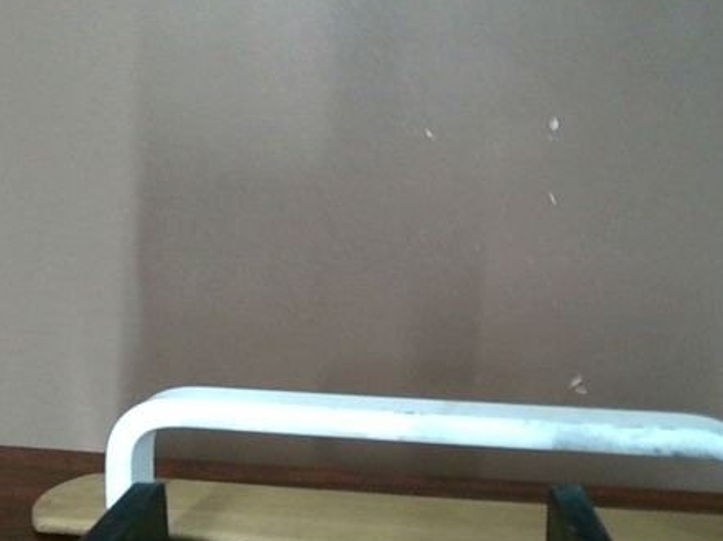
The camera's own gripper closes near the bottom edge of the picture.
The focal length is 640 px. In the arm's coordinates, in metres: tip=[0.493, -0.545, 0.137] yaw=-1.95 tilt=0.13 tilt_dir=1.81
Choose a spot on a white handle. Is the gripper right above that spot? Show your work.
White handle: pixel (629, 433)
Going straight down, the gripper lands at: (358, 521)
Offset right in the image ~ 0.066 m
Offset up in the image ~ 0.027 m
Image right, in the arm's axes = (cos(yaw), sin(yaw)) = (cos(-1.95), sin(-1.95)) = (-0.370, -0.929)
Image up, in the arm's axes = (-sin(yaw), cos(yaw)) = (0.929, -0.370)
Move = offset right * image right + offset up * image up = 0.066 * (-0.370, -0.929) + 0.027 * (0.929, -0.370) = (0.001, -0.071) m
New position = tip + move = (0.493, -0.545) + (0.001, -0.071) = (0.494, -0.616) m
Distance to move = sqrt(0.001**2 + (-0.071)**2) = 0.071 m
Lined up (within 0.02 m)? 0.071 >= 0.02, so no
